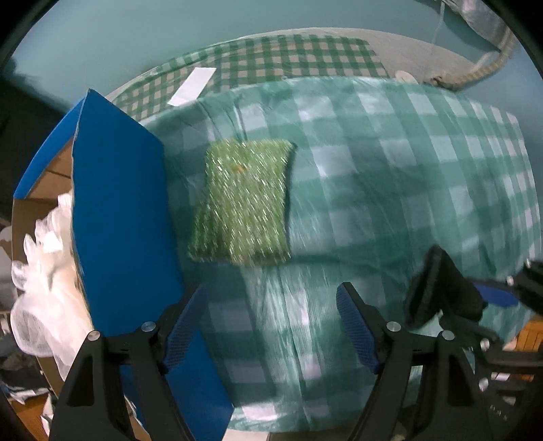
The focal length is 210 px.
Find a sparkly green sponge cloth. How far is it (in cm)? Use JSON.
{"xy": [243, 201], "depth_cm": 16.3}
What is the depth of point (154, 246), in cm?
14.4
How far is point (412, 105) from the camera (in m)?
0.16
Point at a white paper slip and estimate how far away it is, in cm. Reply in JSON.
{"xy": [191, 86], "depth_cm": 56.9}
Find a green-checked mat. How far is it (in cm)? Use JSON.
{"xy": [288, 64], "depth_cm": 53.8}
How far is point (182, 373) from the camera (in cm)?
11.6
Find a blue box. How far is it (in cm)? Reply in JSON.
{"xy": [118, 203], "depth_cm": 11.1}
